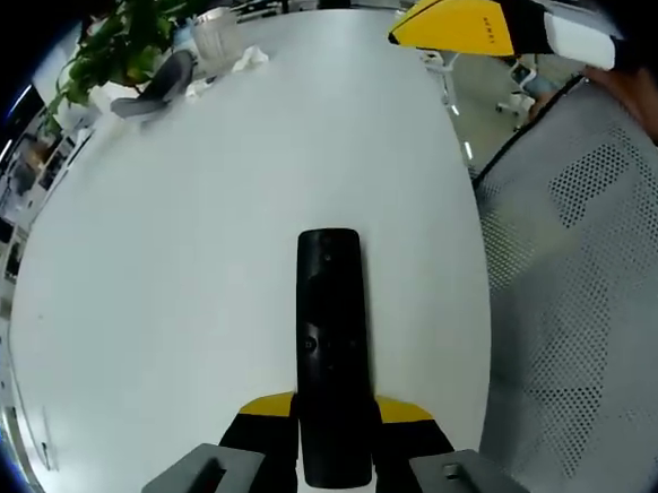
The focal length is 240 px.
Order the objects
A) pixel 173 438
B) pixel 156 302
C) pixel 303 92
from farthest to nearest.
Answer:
pixel 303 92 > pixel 156 302 > pixel 173 438

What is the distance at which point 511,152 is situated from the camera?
0.136m

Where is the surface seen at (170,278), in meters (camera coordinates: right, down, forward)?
(-0.125, 0.021, 0.156)

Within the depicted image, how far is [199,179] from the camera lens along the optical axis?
19.7 centimetres

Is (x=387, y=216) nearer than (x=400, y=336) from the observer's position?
No

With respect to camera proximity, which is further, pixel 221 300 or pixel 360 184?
pixel 360 184

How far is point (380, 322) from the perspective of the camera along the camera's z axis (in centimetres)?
13.4

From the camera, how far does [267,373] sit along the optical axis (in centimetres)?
12.5

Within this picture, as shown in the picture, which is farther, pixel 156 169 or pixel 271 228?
pixel 156 169

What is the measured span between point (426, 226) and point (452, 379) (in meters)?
0.104

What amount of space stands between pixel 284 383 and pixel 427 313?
9.7 cm

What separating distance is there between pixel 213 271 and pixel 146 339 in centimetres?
8.3

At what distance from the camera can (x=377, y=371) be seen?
0.398 ft

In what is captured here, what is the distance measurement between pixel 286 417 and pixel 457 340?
109 mm

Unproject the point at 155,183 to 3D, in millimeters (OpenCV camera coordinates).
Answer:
(-190, -75, 206)

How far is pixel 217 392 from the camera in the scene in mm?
119

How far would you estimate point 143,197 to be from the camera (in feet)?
0.658

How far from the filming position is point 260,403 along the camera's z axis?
0.083 metres

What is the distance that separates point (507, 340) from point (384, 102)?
26.1 cm

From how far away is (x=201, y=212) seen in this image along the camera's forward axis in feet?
0.589

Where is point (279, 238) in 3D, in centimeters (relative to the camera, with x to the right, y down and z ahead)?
(-3.4, -0.6, 16.2)

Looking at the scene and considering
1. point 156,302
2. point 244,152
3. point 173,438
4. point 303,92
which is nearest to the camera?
point 173,438

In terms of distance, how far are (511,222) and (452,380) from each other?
0.121m
